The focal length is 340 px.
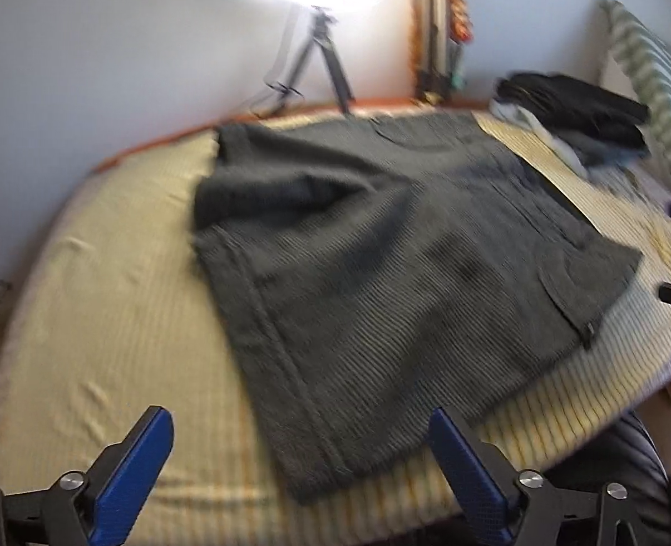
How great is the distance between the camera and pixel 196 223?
11.98 inches

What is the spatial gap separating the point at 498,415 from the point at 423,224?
5.88 inches

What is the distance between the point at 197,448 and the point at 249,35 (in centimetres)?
60.7

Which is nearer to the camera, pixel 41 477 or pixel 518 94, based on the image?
pixel 41 477

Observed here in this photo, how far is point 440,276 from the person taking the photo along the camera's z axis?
22.8cm

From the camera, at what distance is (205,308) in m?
0.251

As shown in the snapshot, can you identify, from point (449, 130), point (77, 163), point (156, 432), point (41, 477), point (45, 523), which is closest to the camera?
point (45, 523)

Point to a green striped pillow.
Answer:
[665,88]

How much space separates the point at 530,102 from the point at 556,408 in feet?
1.595

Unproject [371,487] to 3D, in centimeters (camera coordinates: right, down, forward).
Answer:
(2.3, 11.5, 16.0)

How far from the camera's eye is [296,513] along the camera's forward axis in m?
0.150

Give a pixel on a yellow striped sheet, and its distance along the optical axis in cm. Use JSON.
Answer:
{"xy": [97, 300], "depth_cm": 26.5}

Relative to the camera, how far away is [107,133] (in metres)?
0.515

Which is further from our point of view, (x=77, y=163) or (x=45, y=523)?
(x=77, y=163)

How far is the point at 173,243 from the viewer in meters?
0.311

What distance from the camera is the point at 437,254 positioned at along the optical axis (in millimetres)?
240

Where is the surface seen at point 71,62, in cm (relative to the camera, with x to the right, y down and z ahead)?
(-44.8, -40.0, 38.7)

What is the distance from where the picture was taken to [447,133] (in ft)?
1.323

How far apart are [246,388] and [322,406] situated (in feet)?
0.182
